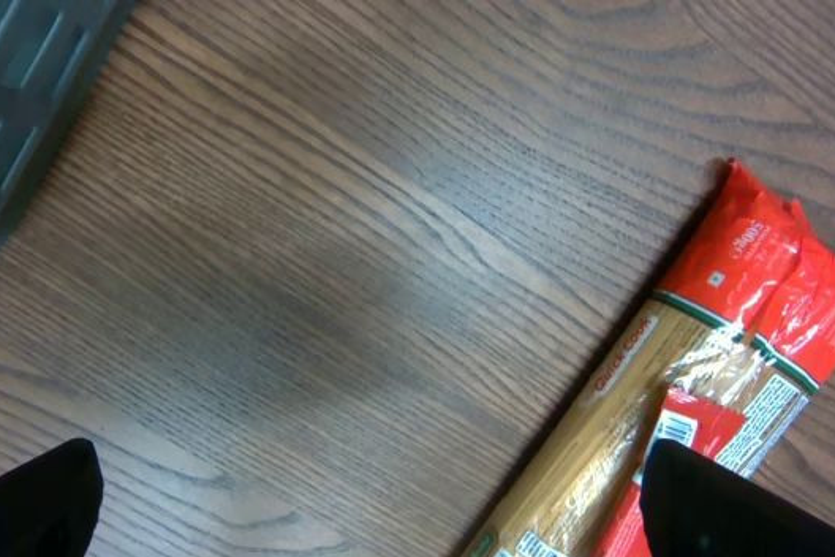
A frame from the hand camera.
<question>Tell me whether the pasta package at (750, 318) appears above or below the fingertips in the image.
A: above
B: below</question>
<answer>A</answer>
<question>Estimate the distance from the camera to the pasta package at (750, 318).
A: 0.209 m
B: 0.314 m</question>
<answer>A</answer>
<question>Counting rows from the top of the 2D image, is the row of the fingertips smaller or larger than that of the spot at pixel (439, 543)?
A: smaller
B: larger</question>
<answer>A</answer>
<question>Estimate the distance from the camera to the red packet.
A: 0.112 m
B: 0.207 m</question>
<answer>B</answer>
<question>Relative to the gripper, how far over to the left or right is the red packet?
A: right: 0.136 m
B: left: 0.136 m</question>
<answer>A</answer>
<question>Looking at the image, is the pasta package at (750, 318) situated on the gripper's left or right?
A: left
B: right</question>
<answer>B</answer>
